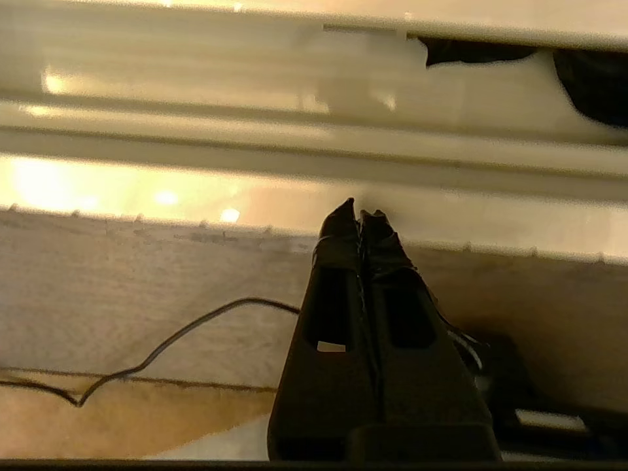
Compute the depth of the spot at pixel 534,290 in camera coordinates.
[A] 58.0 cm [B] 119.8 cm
A
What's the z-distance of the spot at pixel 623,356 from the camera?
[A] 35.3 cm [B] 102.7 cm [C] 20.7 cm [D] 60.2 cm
D
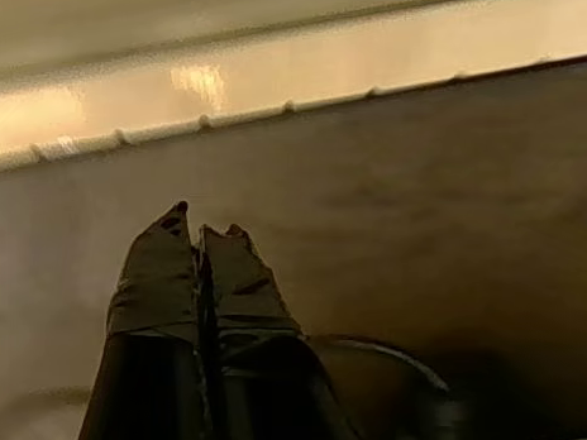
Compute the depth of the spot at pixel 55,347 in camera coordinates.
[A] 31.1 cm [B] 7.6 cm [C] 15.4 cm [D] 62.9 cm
D
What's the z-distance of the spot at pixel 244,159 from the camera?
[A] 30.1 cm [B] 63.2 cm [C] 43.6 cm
B
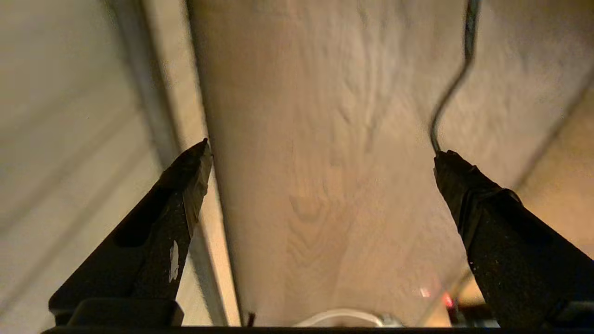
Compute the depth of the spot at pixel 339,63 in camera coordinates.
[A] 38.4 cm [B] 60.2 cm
A
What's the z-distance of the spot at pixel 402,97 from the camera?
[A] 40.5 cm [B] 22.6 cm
A
